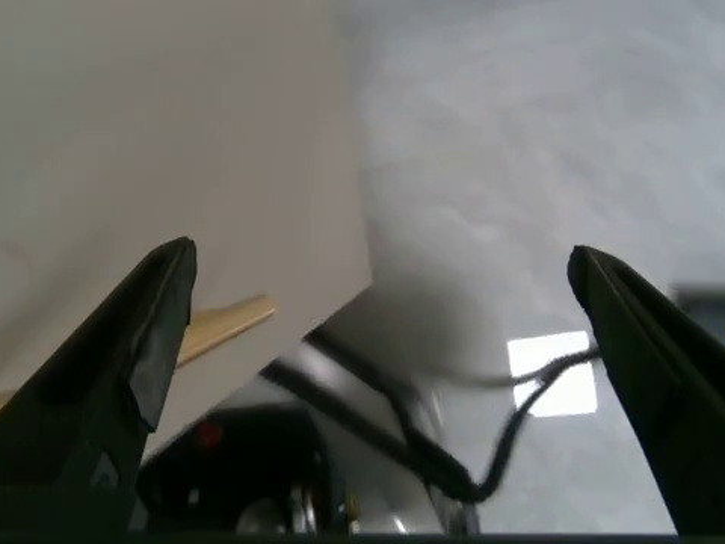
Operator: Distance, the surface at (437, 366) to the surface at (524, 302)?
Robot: 15.7cm
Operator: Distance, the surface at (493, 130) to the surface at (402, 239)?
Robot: 19.9cm
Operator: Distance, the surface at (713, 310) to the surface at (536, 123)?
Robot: 34.5cm
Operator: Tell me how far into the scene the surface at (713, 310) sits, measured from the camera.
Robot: 67.0cm
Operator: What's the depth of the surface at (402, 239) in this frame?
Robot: 73.5cm
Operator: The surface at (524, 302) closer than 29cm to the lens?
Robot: No
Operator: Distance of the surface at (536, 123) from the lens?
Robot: 69.1cm
